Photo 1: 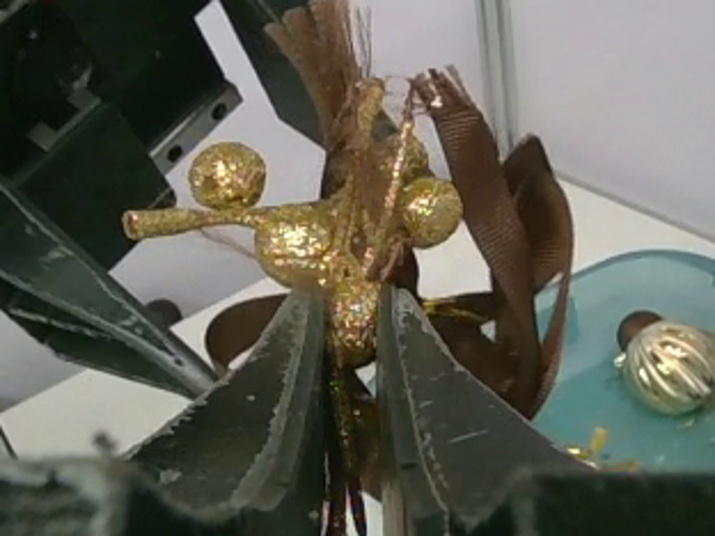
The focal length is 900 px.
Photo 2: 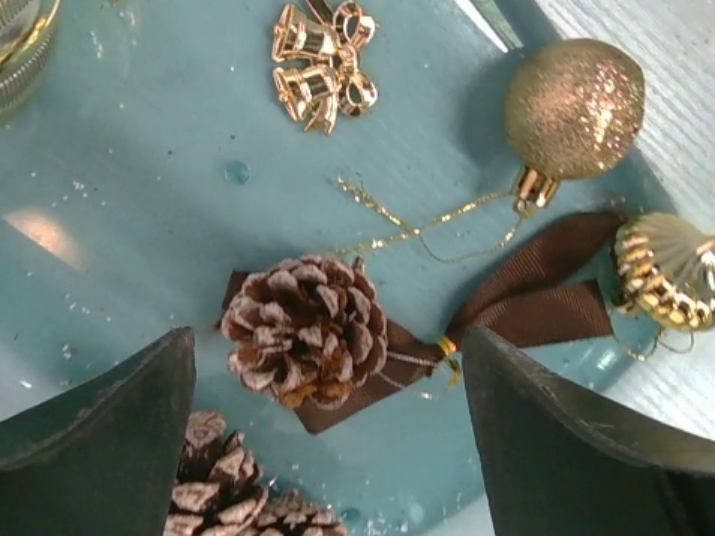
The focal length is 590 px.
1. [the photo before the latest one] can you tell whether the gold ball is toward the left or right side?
Left.
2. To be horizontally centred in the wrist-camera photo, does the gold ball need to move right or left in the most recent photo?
Left.
